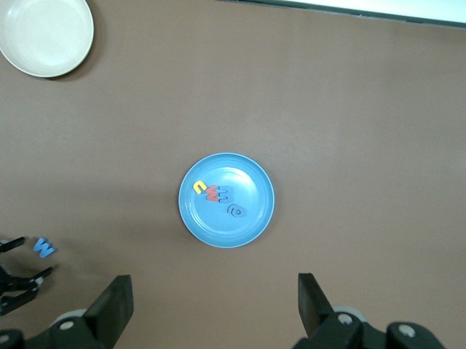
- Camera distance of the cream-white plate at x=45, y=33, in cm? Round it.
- 58 cm
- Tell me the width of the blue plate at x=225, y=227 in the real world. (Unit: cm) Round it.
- 20 cm
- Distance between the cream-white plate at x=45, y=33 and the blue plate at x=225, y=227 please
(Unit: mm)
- 548 mm
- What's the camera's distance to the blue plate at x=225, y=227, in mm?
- 600 mm
